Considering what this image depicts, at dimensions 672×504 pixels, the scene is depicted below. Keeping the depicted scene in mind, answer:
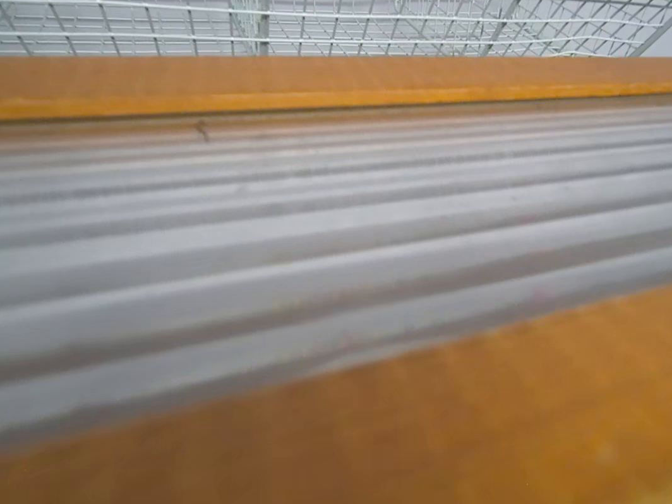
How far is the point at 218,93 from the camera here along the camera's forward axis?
0.284 feet

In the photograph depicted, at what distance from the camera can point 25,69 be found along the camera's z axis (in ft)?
0.29

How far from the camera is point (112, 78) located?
0.09 metres

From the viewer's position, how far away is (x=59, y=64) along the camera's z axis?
93 millimetres

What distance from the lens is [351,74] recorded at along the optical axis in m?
0.10

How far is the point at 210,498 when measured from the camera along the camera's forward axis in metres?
0.03

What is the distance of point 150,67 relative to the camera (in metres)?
0.09

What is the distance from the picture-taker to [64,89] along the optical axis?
86mm
